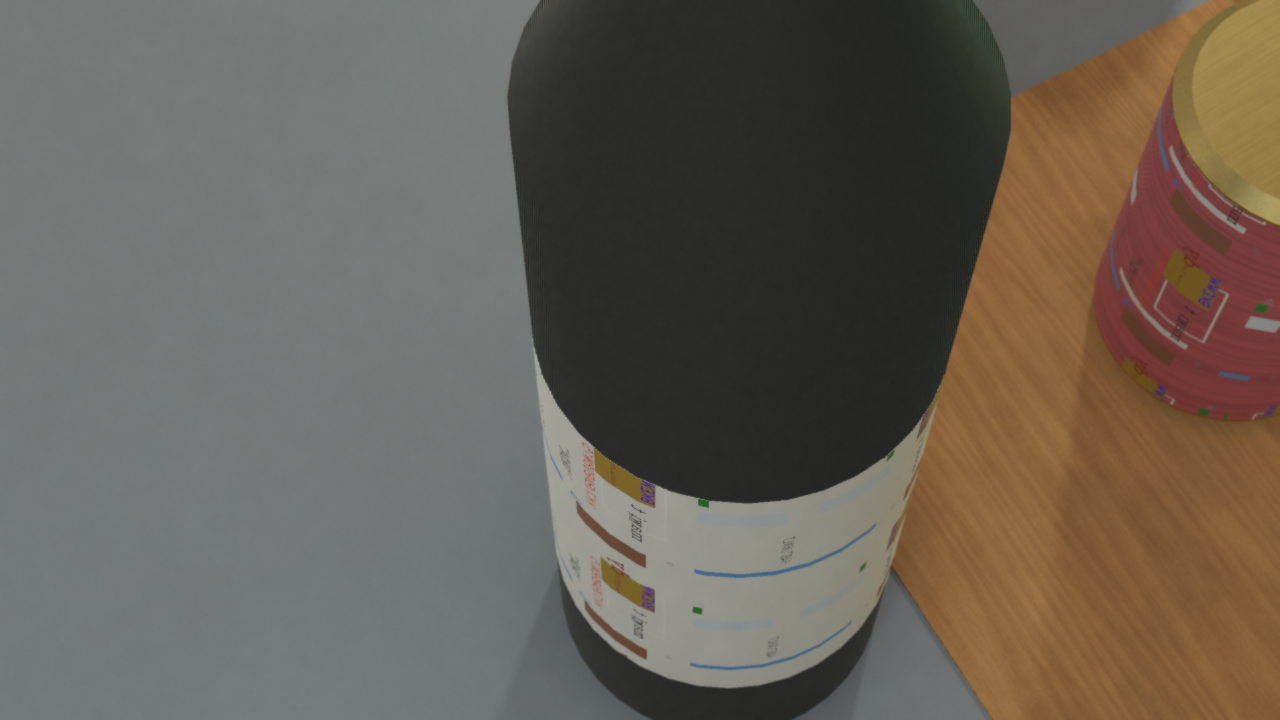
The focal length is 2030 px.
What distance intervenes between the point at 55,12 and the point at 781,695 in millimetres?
328

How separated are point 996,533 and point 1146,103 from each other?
6.15 inches

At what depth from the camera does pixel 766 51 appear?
306mm

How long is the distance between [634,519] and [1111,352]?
8.46 inches

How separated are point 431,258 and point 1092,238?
0.20m

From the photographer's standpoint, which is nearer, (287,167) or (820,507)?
(820,507)

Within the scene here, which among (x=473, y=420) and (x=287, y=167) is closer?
(x=473, y=420)

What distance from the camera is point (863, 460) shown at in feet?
1.31

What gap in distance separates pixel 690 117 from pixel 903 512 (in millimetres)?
177

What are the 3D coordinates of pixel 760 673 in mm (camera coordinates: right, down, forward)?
(30, 77, 496)

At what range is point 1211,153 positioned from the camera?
494mm

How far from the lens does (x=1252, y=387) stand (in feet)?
1.83

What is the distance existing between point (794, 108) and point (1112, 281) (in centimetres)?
28.2

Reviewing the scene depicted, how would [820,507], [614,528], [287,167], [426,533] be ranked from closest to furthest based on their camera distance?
[820,507] < [614,528] < [426,533] < [287,167]

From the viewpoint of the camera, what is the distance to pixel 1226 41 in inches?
20.02

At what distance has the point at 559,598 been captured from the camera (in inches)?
22.01

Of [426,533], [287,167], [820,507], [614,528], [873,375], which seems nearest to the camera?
[873,375]

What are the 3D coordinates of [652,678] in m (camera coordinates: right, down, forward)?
(0.003, 0.080, 0.512)

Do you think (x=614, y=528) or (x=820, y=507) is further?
(x=614, y=528)

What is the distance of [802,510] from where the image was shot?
1.343ft

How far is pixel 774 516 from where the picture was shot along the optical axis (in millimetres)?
409

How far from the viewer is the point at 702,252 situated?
12.92 inches

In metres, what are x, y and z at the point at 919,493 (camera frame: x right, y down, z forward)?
(0.079, 0.038, 0.572)
